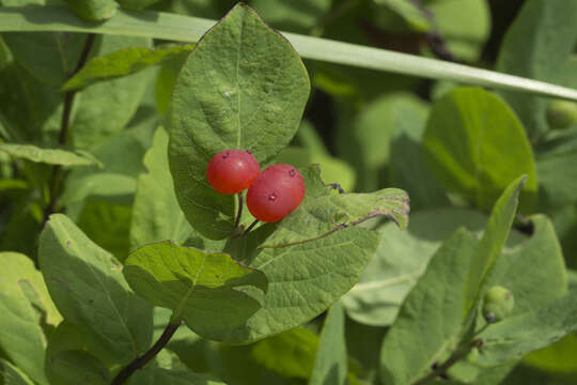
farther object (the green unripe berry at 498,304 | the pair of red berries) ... the green unripe berry
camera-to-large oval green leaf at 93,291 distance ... 13.2 cm
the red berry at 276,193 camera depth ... 11.4 cm
